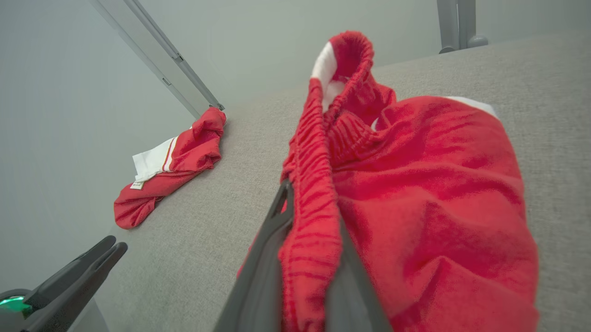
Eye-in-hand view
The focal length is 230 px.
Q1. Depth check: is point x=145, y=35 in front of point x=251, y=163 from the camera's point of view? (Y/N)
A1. N

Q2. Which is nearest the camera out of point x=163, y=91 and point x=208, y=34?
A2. Point x=208, y=34

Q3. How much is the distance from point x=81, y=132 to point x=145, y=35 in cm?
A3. Approx. 46.2 cm

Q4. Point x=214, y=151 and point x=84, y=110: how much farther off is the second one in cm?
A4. Approx. 41.5 cm

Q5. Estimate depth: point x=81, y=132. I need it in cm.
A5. Approx. 76.9 cm

